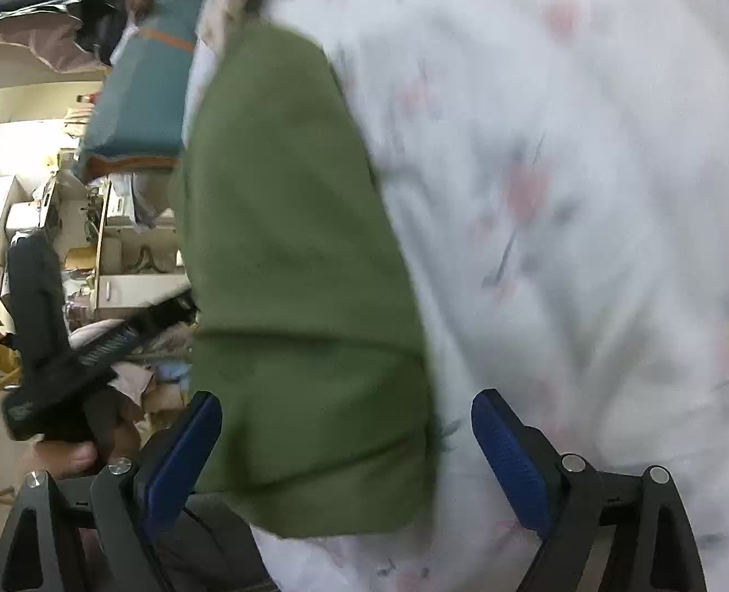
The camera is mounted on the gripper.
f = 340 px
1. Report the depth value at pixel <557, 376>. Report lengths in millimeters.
Estimated at 80 millimetres.
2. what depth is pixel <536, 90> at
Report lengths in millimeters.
The camera is 80 millimetres from pixel <536, 90>.
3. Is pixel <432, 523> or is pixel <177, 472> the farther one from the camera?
Pixel <432, 523> is the more distant one.
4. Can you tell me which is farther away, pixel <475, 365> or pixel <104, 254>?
Pixel <104, 254> is further away.
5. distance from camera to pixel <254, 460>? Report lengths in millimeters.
Roughly 110 millimetres from the viewpoint.
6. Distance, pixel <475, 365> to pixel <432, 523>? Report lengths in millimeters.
67 millimetres or so.
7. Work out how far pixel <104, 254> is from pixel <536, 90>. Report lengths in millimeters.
That's roughly 2942 millimetres.
